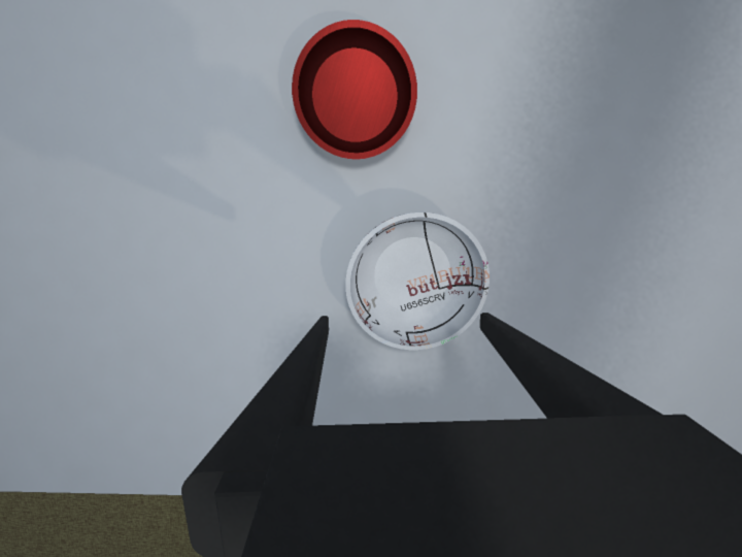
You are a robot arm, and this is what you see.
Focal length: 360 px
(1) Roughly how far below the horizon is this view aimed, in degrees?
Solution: 72°
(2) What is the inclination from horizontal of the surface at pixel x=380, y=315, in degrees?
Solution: 42°
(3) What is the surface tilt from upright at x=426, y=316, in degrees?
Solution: 55°
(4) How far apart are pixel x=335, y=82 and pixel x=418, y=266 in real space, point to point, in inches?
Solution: 5.4 inches
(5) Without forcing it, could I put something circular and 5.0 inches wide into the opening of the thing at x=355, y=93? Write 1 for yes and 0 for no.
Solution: 0
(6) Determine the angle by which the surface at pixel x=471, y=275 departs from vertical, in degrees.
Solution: 39°
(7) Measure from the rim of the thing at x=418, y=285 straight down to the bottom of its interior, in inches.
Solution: 1.0 inches
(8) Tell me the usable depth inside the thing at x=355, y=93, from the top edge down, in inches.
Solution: 0.5 inches
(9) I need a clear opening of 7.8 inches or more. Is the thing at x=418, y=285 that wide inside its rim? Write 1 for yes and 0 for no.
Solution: 0
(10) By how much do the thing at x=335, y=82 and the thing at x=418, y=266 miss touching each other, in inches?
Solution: 1.6 inches
